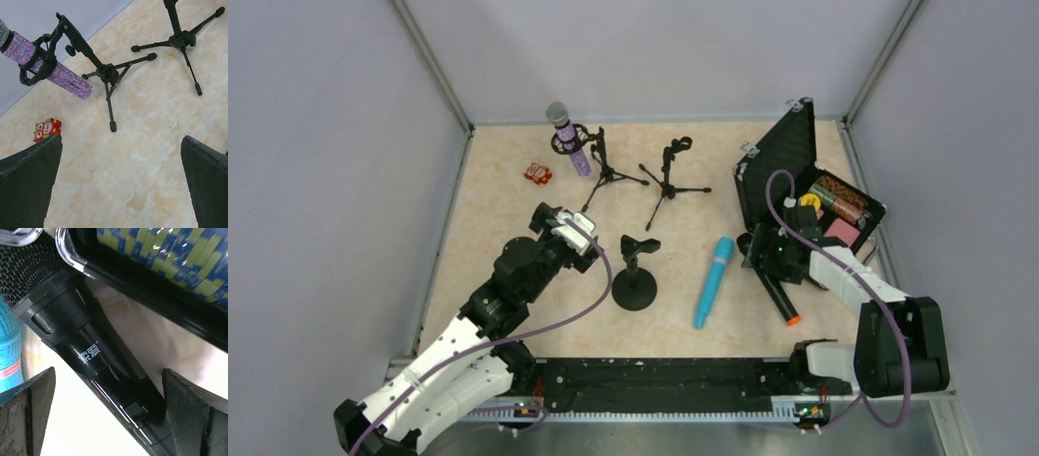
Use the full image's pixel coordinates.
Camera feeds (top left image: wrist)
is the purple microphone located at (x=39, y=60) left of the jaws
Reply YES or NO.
YES

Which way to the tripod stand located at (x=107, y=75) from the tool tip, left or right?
left

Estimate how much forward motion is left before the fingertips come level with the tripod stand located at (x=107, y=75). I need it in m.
0.25 m

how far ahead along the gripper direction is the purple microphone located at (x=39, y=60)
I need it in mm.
205 mm

